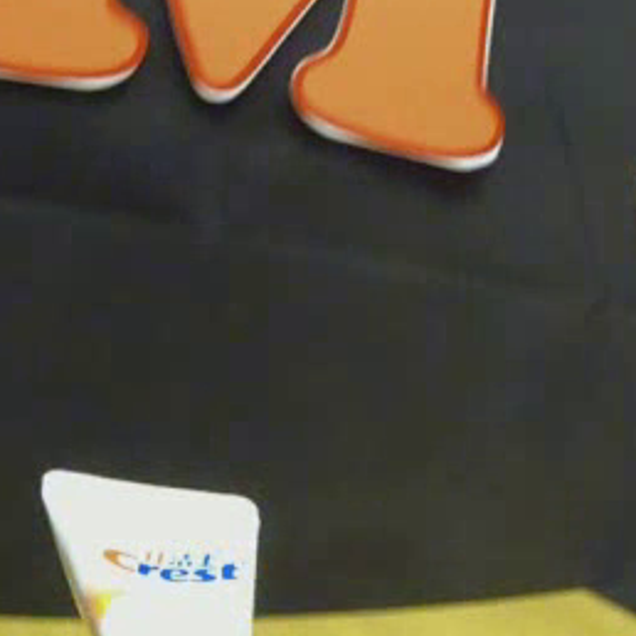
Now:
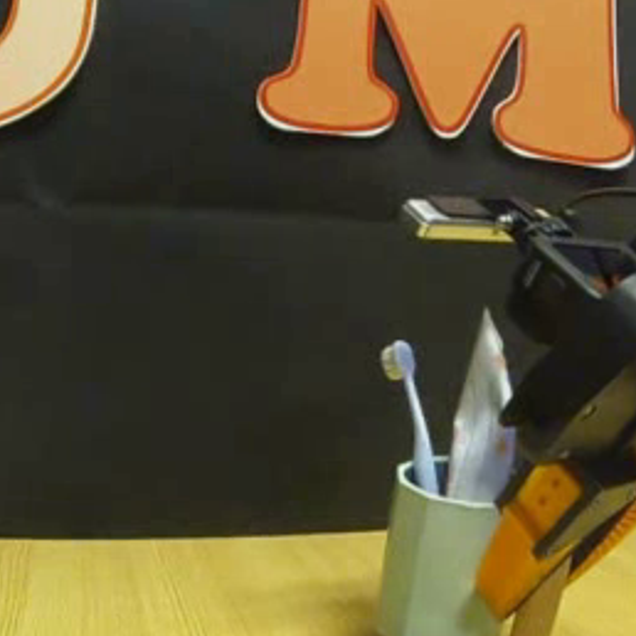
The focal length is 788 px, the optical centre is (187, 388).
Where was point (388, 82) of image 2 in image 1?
[136, 12]
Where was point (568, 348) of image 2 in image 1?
moved
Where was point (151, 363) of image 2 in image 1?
out of view
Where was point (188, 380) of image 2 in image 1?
out of view
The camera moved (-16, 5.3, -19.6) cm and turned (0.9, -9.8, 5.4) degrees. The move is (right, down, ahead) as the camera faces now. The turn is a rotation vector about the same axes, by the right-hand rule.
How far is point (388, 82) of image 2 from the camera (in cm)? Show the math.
Match in image 1: (136, 12)
Lens distortion: too large to triangulate
Estimated depth ≈ 64.9 cm
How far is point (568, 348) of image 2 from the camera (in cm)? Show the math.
Match in image 1: it moved, so can't triangulate
Estimated depth ≈ 29.0 cm
